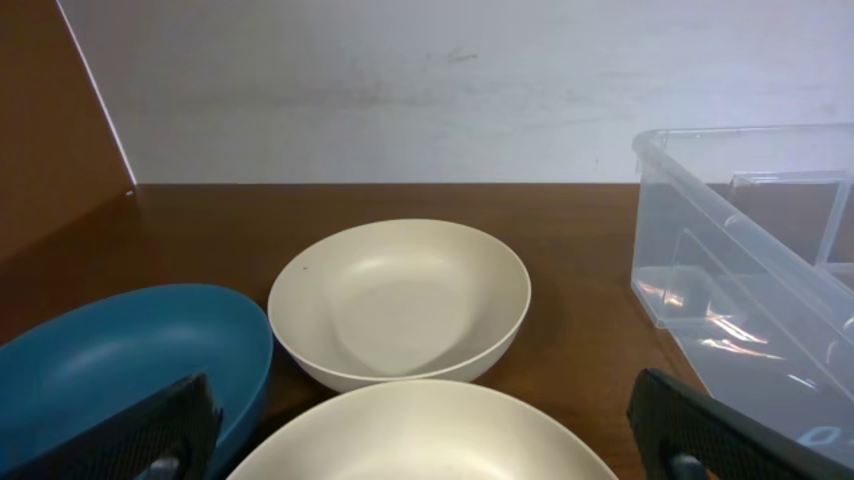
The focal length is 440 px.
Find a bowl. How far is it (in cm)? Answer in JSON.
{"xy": [402, 295], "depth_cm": 40.0}
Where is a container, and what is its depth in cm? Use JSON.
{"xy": [742, 266], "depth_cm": 23.5}
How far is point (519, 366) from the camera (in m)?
0.33
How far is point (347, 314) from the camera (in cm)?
38.0
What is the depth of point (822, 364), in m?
0.19
